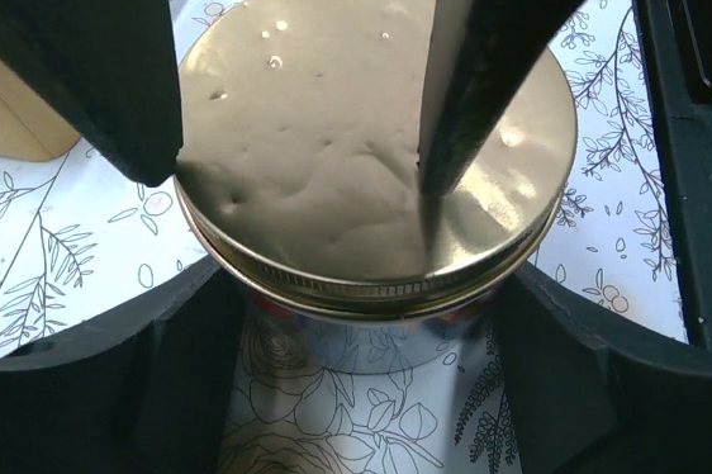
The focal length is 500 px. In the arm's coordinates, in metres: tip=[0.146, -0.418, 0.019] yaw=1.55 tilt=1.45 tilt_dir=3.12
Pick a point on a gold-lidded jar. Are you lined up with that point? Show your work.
Gold-lidded jar: at (300, 198)
Spot straight below the gripper: (369, 257)
Offset right in the picture ≈ -0.013 m
Offset up in the picture ≈ -0.019 m (as if seen from straight overhead; perspective puts the point's pixel above the landing spot)
Picture right, in the arm's axes = (cos(yaw), sin(yaw)) = (cos(1.55), sin(1.55)) = (0.021, 1.000)
Picture up, in the arm's axes = (-sin(yaw), cos(yaw)) = (-1.000, 0.021)
Move = offset right * picture right + offset up * picture up = -0.013 * (0.021, 1.000) + (-0.019) * (-1.000, 0.021) = (0.019, -0.013) m
New position = tip + move = (0.146, -0.418) + (0.019, -0.013) = (0.165, -0.431) m
Length of the move = sqrt(0.019^2 + (-0.013)^2) = 0.023 m
Lined up (within 0.02 m)? 0.023 >= 0.02, so no
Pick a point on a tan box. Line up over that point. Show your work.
Tan box: at (19, 126)
Spot straight below the gripper: (369, 257)
Offset right in the picture ≈ -0.112 m
Offset up in the picture ≈ 0.037 m
Picture right, in the arm's axes = (cos(yaw), sin(yaw)) = (cos(1.55), sin(1.55)) = (0.021, 1.000)
Picture up, in the arm's axes = (-sin(yaw), cos(yaw)) = (-1.000, 0.021)
Move = offset right * picture right + offset up * picture up = -0.112 * (0.021, 1.000) + 0.037 * (-1.000, 0.021) = (-0.039, -0.111) m
New position = tip + move = (0.146, -0.418) + (-0.039, -0.111) = (0.107, -0.529) m
Length of the move = sqrt((-0.039)^2 + (-0.111)^2) = 0.118 m
Lined up before the move (within 0.02 m)? 0.118 >= 0.02, so no
